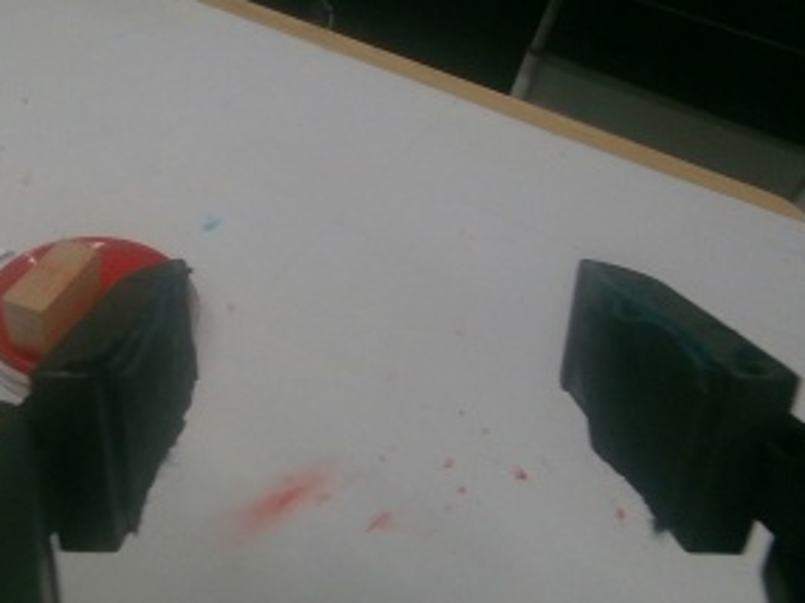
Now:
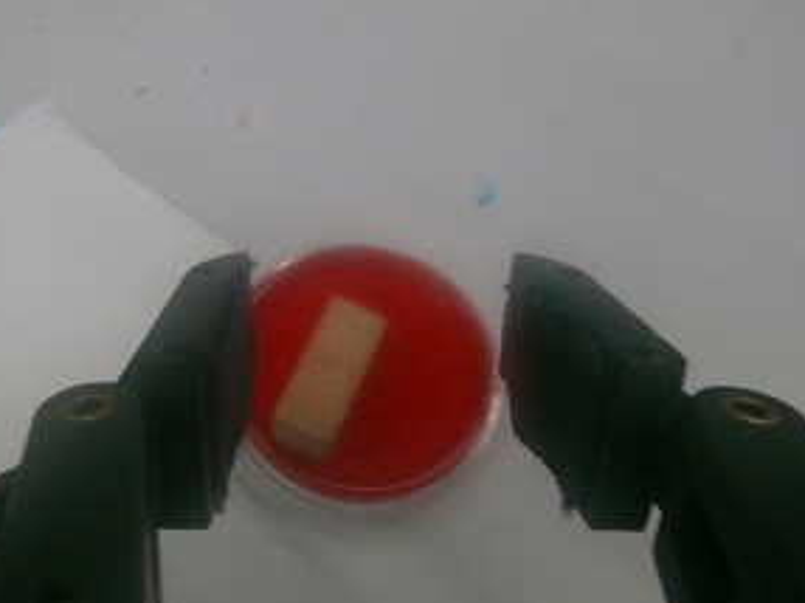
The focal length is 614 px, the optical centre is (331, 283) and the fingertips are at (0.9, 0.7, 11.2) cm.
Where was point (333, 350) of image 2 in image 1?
[56, 262]
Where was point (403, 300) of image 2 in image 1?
[127, 256]
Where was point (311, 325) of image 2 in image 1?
[42, 254]
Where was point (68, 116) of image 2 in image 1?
out of view
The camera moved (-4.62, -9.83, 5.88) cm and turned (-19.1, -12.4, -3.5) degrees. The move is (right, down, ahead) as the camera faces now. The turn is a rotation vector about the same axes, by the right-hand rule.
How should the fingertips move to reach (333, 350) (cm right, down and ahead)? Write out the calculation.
Same point in image 1: (56, 262)
Lens distortion: small
Without the rotation = (56, 262) rotated by (19.1, 12.4, 3.5) degrees = (199, 42)
Disparity in y = 42 - 350 = -308 px
Pixels from centre = 42 - 283 = -241 px
Depth = (focal length * move down - pixels from centre * move ahead) / disparity = (614 * (-9.83) - (-241) * 5.88) / (-308) = (-6035.62 - (-1417.08)) / (-308) = -4618.54 / (-308) = 15.0 cm
Right of the camera = (x - centre x) * depth / focal length = (333 - 331) * 15.0 / 614 = 0.0 cm
Down from the camera = (y - centre y) * depth / focal length = (350 - 283) * 15.0 / 614 = 1.6 cm
From the fingertips = (right, down, depth) - fingertips = (0.0, 1.6, 15.0) - (0.9, 0.7, 11.2) = (-0.9, 0.9, 3.8) cm
Between the fingers? no
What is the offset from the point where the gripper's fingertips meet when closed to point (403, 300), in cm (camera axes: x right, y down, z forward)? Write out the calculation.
Same point in image 1: (127, 256)
Lens distortion: small
Without the rotation = (127, 256) rotated by (19.1, 12.4, 3.5) degrees = (267, 37)
Disparity in y = 37 - 300 = -263 px
Pixels from centre = 37 - 283 = -246 px
Depth = (focal length * move down - pixels from centre * move ahead) / disparity = (614 * (-9.83) - (-246) * 5.88) / (-263) = (-6035.62 - (-1446.48)) / (-263) = -4589.14 / (-263) = 17.4 cm
Right of the camera = (x - centre x) * depth / focal length = (403 - 331) * 17.4 / 614 = 2.0 cm
Down from the camera = (y - centre y) * depth / focal length = (300 - 283) * 17.4 / 614 = 0.5 cm
From the fingertips = (right, down, depth) - fingertips = (2.0, 0.5, 17.4) - (0.9, 0.7, 11.2) = (1.1, -0.2, 6.2) cm
Between the fingers? no
